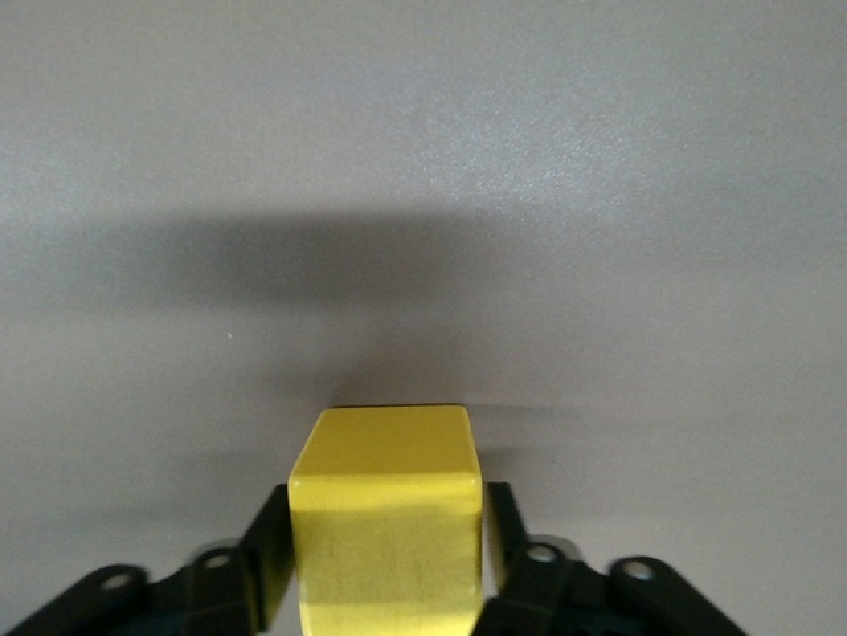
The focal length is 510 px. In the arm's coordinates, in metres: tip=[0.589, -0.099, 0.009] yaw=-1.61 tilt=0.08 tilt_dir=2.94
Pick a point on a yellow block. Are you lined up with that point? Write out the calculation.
Yellow block: pixel (387, 480)
Where the gripper would land: (393, 506)
Offset right in the image ~ 0.001 m
Offset up in the image ~ 0.025 m
Image right, in the arm's axes = (cos(yaw), sin(yaw)) = (cos(-1.61), sin(-1.61)) = (-0.039, -0.999)
Image up, in the arm's axes = (-sin(yaw), cos(yaw)) = (0.999, -0.039)
Move = offset right * image right + offset up * image up = 0.001 * (-0.039, -0.999) + 0.025 * (0.999, -0.039) = (0.025, -0.002) m
New position = tip + move = (0.589, -0.099) + (0.025, -0.002) = (0.614, -0.101) m
Distance to move = sqrt(0.025**2 + (-0.002)**2) = 0.025 m
Lined up (within 0.02 m)? 0.025 >= 0.02, so no
